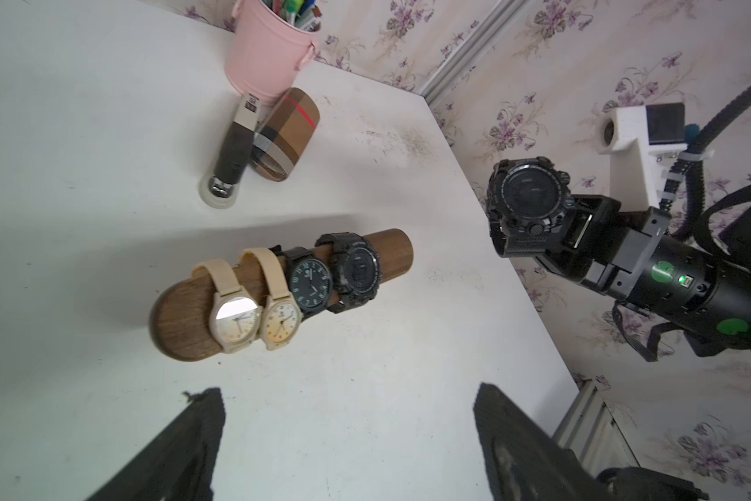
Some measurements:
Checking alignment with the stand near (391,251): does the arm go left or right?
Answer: right
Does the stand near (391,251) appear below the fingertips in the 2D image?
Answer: no
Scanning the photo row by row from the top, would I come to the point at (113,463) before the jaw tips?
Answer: no
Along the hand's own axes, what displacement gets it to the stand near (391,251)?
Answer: 0.042 m right, 0.073 m down, 0.213 m forward
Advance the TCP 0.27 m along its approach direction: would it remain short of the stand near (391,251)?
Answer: no
